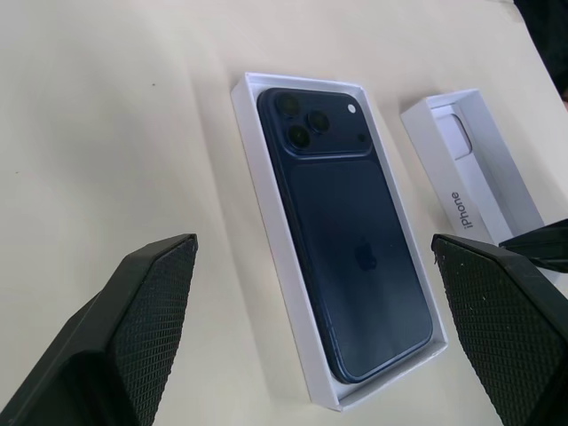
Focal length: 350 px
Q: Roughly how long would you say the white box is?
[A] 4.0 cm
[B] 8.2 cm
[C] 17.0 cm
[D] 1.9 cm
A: C
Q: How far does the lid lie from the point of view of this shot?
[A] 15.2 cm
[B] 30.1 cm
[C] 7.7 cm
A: B
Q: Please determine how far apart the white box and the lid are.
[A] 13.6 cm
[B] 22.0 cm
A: B
